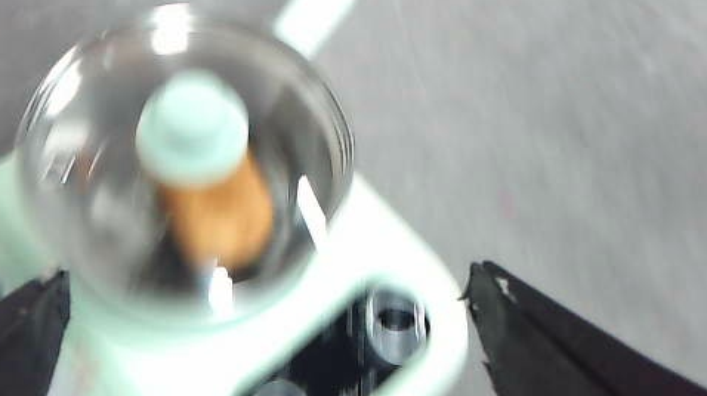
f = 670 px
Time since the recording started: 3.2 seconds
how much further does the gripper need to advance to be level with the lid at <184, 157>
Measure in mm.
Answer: 161
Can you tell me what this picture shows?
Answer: A blurry close-up shows a shiny round piece of cookware with a mint-green knob-like top and something orange, on a pale mint-and-white toy-like stove over a grey surface, with dark gripper fingers at the edges.
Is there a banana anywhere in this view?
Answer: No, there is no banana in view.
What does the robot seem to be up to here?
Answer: Possibly handling toy cookware
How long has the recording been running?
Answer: 3.2 seconds
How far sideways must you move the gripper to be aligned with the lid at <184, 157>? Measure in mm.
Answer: left: 39
